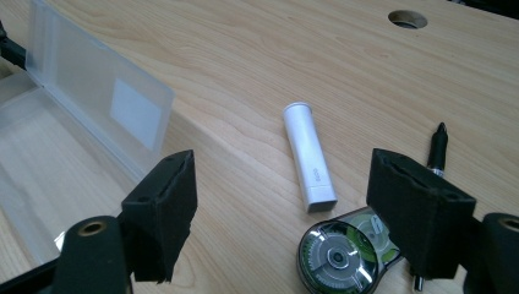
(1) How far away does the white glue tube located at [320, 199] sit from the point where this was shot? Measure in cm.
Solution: 17.8 cm.
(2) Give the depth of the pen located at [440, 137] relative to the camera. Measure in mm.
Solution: 221 mm.
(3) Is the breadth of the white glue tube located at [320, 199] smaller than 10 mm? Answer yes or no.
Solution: No.
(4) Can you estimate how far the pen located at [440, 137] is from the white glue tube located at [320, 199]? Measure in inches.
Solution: 5.0 in.
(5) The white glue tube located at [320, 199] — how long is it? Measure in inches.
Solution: 3.5 in.
